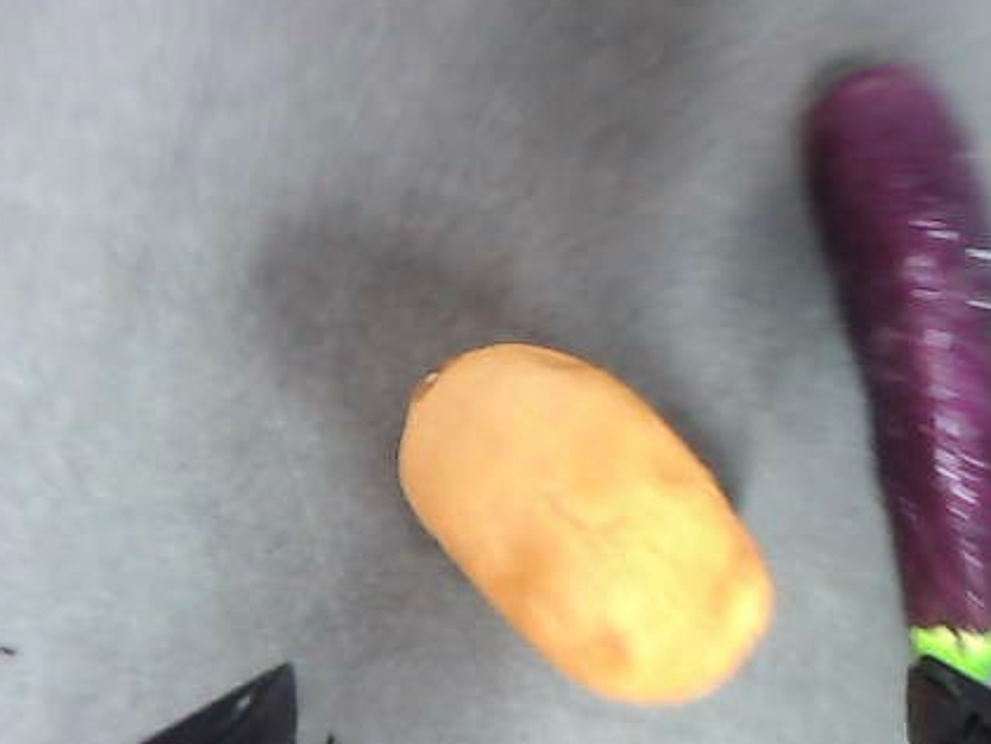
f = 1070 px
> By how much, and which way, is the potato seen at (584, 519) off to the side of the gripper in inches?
left by 0.2
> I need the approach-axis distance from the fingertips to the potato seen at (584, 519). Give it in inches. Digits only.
3.4
